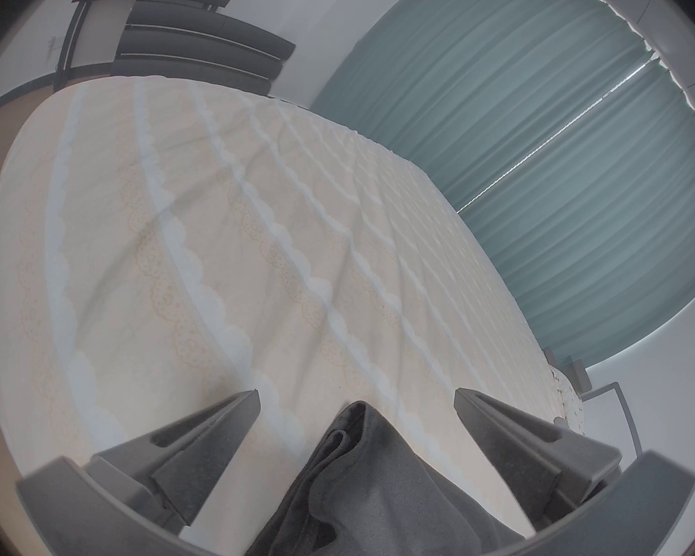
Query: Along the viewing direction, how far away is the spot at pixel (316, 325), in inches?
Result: 5.7 inches
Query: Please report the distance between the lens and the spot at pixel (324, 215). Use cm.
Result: 22.2 centimetres
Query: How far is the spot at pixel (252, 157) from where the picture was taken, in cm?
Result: 19.9 centimetres
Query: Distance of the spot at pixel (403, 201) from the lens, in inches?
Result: 18.1 inches
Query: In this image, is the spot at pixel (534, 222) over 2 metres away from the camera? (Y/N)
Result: N
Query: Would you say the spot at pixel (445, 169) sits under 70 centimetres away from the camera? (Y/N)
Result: N
